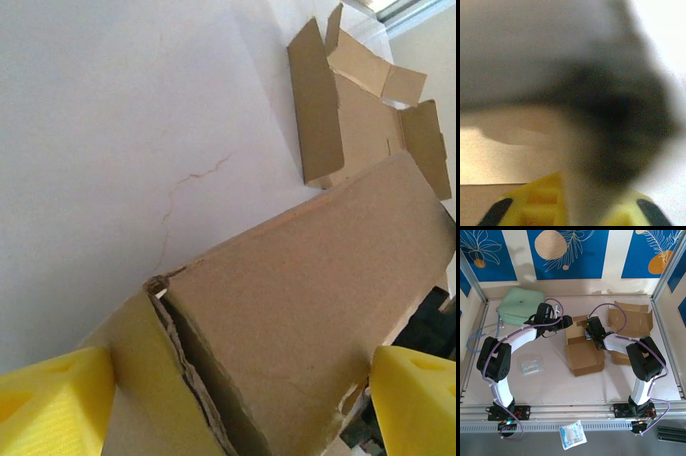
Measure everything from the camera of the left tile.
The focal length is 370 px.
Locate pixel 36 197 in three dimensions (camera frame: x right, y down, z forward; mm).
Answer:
(-100, -16, 197)

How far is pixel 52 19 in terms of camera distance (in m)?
0.221

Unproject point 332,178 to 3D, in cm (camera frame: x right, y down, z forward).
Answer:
(10.7, -5.1, 38.3)

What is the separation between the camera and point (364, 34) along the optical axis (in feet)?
1.718

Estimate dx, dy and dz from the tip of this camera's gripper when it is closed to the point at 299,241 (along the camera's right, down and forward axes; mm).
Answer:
(17, -31, 12)

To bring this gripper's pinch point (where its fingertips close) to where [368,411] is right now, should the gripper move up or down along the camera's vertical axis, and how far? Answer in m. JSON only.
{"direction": "down", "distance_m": 0.051}

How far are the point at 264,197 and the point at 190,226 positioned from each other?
85 millimetres

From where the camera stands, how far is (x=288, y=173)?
34.6 cm

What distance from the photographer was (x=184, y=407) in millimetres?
80

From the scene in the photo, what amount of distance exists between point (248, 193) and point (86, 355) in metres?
0.233

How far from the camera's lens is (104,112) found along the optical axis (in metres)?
0.232

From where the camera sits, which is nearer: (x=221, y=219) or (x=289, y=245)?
(x=289, y=245)

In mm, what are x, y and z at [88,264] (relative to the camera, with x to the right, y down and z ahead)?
(-78, 20, 209)

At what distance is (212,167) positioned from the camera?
0.933 feet

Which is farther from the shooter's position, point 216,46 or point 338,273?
point 216,46

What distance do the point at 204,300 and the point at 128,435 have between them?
0.047 metres

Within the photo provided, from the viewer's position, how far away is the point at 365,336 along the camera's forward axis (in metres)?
0.105

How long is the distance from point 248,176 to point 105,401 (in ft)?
0.786

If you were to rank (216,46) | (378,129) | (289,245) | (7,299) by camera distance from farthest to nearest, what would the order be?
1. (378,129)
2. (216,46)
3. (7,299)
4. (289,245)

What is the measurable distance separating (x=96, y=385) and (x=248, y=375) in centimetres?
3.5

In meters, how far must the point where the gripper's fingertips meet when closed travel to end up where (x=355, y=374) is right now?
0.030

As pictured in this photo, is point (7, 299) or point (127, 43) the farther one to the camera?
point (127, 43)

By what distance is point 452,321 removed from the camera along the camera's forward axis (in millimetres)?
177

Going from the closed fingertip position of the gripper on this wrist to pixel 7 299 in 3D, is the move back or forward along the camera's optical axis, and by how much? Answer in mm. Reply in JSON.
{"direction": "forward", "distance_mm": 87}

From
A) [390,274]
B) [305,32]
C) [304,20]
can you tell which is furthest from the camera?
[304,20]

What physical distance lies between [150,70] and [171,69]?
2.0 centimetres

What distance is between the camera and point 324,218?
4.58 inches
